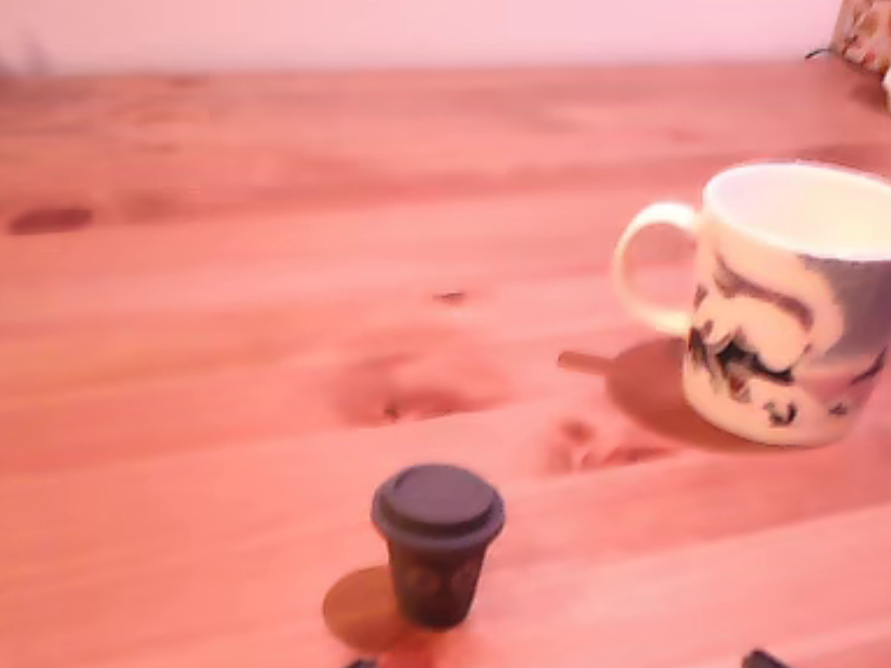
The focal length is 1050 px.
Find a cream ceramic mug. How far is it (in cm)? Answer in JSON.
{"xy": [764, 347], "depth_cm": 37.2}
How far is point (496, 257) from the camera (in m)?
0.506
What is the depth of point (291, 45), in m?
0.706
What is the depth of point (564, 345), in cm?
44.3
